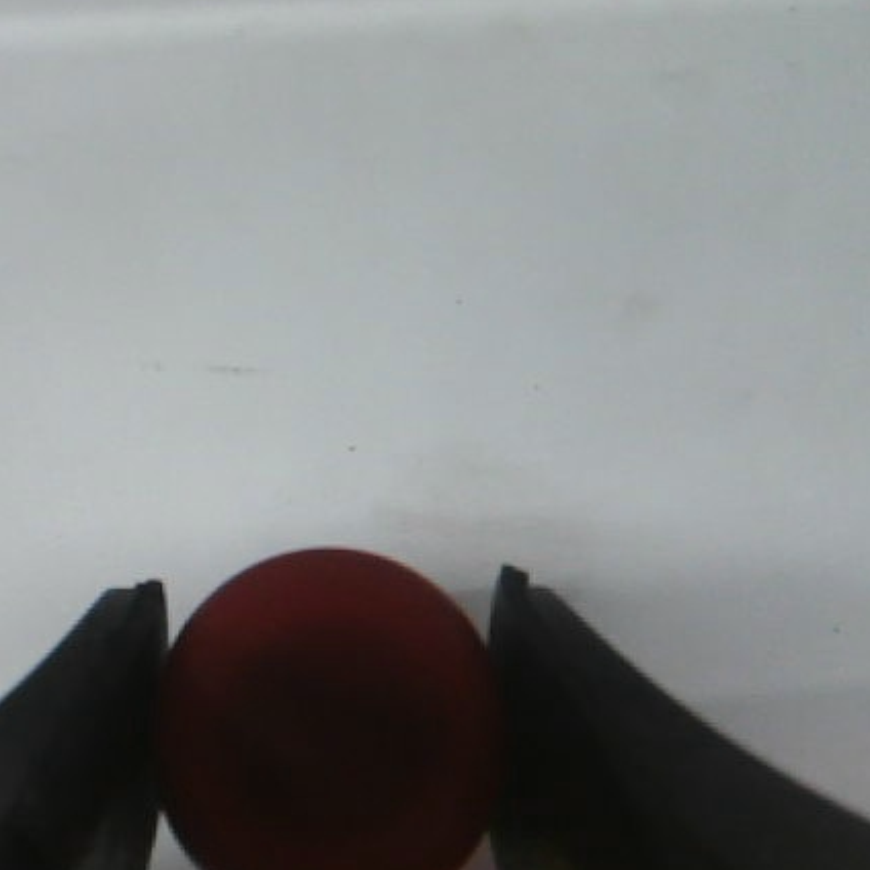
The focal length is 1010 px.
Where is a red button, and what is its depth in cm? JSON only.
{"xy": [329, 731], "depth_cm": 9.8}
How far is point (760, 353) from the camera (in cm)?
18.6
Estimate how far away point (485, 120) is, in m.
0.197
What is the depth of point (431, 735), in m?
0.098
